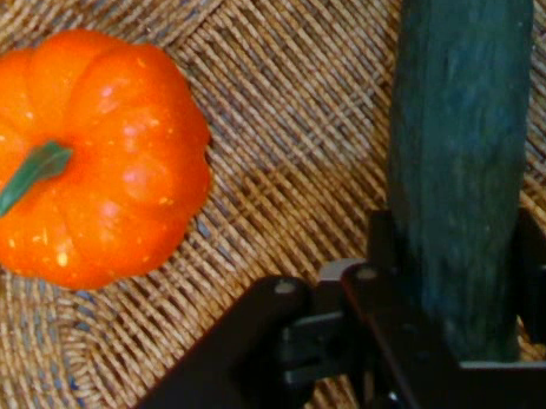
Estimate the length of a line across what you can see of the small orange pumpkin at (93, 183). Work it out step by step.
Actual span ≈ 7.6 cm
Opposite edges: (41, 45), (128, 276)
Apparent span = √((128 - 41)² + (276 - 45)²) = 247 px
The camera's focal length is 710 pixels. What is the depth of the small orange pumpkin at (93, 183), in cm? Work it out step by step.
Depth = focal length · actual span / apparent span = 710 · 7.6 / 247 = 21.8 cm
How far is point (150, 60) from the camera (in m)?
0.22
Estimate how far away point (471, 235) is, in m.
0.16
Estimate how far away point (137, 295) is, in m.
0.26
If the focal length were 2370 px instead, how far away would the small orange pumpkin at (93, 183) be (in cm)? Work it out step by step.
Depth = focal length · actual span / apparent span = 2370 · 7.6 / 247 = 72.9 cm
